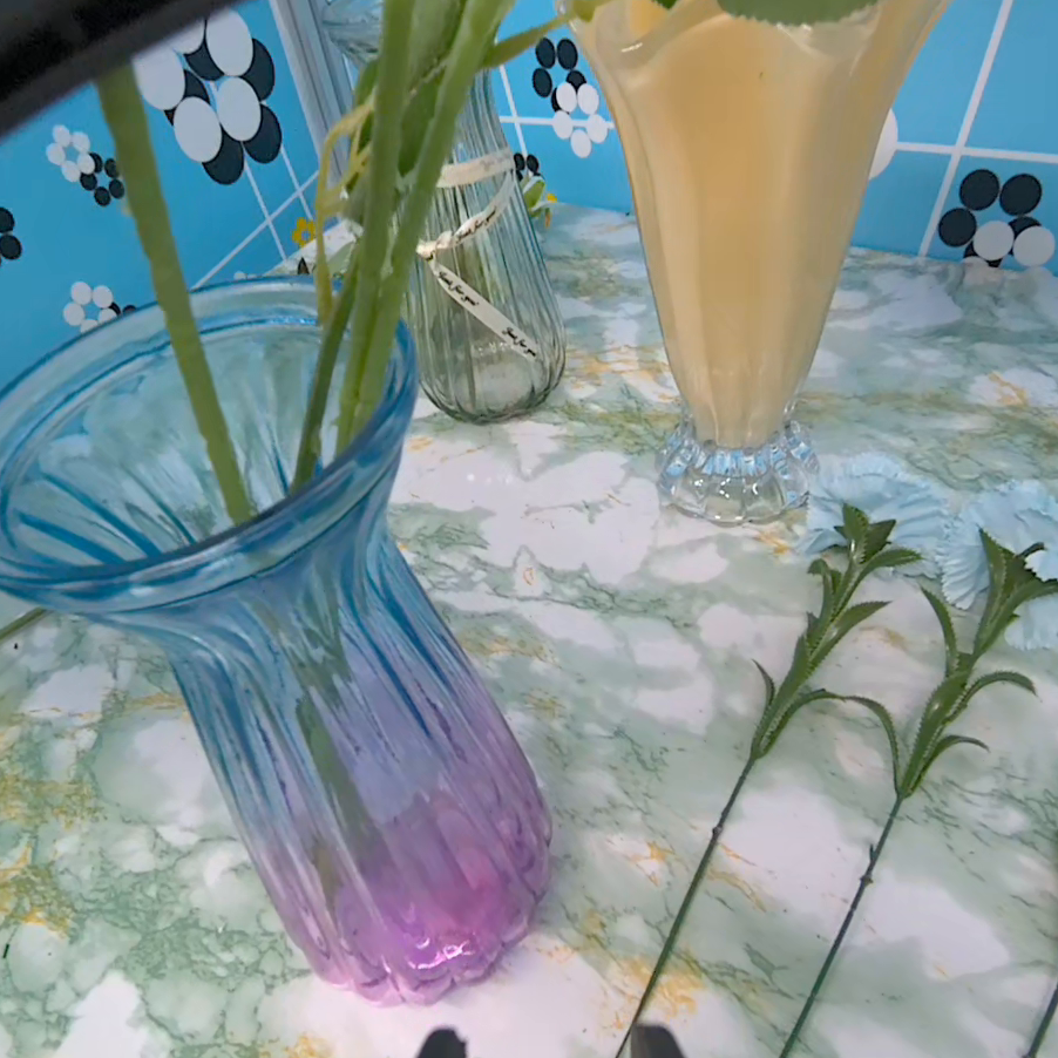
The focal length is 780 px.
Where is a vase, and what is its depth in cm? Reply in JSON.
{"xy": [377, 778], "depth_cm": 21.5}
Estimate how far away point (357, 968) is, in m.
0.264
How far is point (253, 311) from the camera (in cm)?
20.3
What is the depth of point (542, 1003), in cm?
29.5
